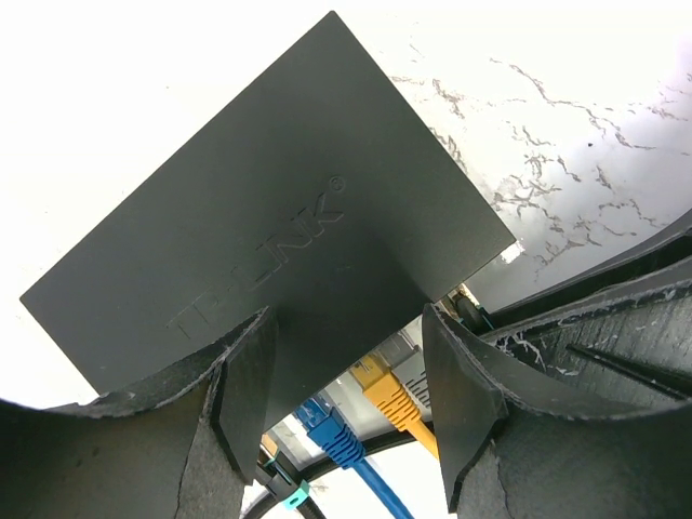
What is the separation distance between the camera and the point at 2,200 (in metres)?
0.184

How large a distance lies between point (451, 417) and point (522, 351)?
0.143 ft

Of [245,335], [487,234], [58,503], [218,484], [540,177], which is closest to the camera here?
[58,503]

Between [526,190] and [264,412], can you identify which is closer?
[264,412]

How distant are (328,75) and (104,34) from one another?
0.341 feet

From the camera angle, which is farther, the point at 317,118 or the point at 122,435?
the point at 317,118

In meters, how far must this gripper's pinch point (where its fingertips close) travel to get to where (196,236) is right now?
0.061

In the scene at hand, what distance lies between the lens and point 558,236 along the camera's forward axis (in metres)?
0.166

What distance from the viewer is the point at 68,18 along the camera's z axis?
6.81 inches

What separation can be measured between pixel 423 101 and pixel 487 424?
12.7cm

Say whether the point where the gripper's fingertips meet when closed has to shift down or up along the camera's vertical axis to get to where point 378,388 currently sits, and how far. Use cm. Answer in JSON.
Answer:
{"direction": "down", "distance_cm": 2.9}

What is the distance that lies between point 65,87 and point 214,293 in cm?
11.3

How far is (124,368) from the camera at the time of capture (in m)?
0.158

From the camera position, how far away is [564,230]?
0.543 ft

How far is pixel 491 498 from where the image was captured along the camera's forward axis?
0.076 m

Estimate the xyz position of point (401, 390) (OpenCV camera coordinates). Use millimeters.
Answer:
(19, 49, 161)

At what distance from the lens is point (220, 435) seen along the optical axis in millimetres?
84

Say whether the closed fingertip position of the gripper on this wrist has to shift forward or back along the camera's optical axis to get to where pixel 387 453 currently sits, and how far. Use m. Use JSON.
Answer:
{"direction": "forward", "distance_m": 0.033}

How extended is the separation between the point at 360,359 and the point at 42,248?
5.85 inches

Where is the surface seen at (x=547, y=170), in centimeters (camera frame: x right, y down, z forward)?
(7.6, -3.5, 16.4)

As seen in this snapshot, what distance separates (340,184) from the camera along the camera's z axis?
14.6 centimetres

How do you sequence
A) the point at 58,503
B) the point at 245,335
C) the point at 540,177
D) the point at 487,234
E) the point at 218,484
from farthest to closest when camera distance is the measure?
the point at 540,177 → the point at 487,234 → the point at 245,335 → the point at 218,484 → the point at 58,503

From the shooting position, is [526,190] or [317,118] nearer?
[317,118]

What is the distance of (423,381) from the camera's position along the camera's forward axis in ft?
0.551

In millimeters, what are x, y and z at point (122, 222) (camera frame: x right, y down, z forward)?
(-84, -14, 154)

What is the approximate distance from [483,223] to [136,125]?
0.474ft

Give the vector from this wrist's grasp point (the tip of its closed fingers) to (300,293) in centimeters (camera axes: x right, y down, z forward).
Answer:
(-1.7, -0.7, 0.2)
